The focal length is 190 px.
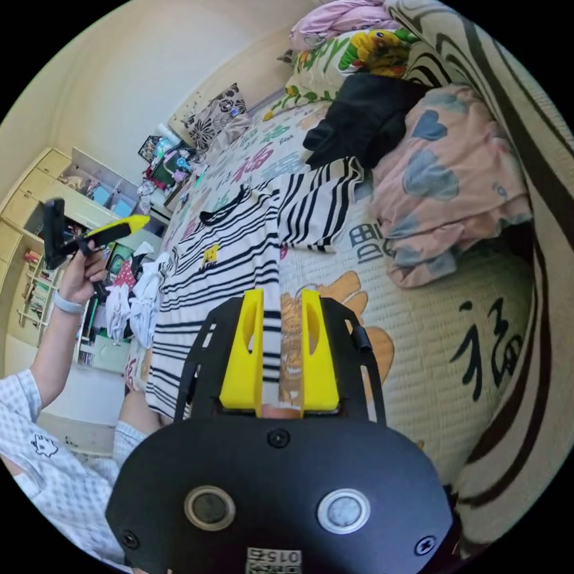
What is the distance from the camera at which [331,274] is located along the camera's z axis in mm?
247

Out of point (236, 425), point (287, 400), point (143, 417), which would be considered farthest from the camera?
point (143, 417)

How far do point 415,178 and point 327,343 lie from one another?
178mm

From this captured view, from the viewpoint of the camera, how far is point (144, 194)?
4.975 feet

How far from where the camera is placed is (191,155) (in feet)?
4.70

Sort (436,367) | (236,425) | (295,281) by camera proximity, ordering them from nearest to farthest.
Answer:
(236,425) < (436,367) < (295,281)

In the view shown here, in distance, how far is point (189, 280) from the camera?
47.8 cm

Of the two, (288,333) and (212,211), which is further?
(212,211)

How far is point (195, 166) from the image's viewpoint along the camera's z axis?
1199 millimetres

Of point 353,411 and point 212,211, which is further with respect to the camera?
point 212,211

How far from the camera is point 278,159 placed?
0.47 m

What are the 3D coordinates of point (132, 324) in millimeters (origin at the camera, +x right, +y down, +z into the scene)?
(-621, 142, 579)

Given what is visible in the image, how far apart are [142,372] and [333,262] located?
770 millimetres

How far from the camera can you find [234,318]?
9.2cm

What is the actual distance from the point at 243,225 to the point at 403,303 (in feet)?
1.21

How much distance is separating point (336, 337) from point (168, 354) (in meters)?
0.50

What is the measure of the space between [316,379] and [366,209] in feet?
0.86

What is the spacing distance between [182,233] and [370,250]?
2.696 feet

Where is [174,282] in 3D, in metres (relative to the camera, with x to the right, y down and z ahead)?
(-0.370, -0.017, 0.541)

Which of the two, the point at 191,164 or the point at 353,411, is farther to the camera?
the point at 191,164

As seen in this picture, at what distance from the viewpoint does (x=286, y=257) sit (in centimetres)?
30.6

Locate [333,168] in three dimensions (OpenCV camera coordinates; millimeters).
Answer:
(87, -221, 302)

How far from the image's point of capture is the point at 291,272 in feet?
0.94
